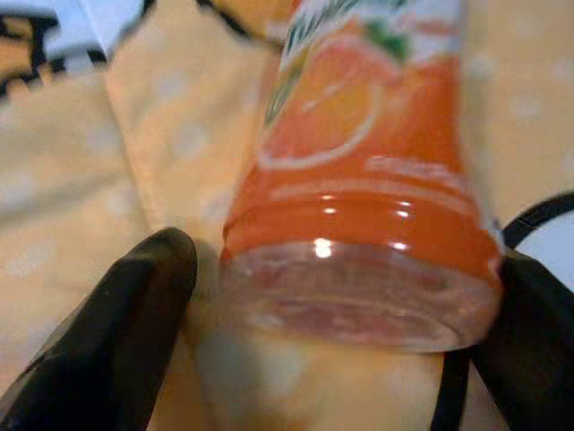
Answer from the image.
Prompt: Do you have the orange-drink bottle in sight?
Response: yep

Prompt: How far off is pixel <240, 384> from pixel <369, 135>? Use centimeters.
Response: Estimated: 6.5cm.

